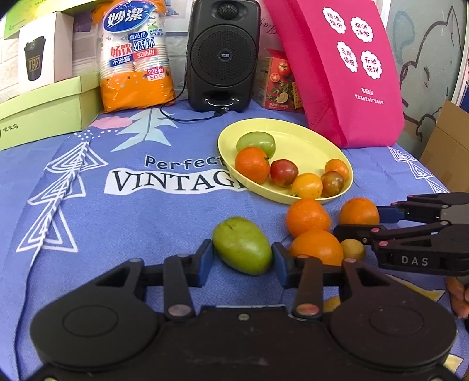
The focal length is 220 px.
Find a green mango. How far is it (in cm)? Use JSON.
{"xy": [242, 245], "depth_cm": 13.6}
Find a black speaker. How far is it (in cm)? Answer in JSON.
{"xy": [224, 56], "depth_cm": 32.8}
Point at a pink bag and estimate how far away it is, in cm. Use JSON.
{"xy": [346, 73], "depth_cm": 33.7}
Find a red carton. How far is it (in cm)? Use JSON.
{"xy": [277, 85], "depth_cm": 40.3}
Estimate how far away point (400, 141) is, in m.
0.829
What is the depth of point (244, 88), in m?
0.379
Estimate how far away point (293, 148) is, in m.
0.321
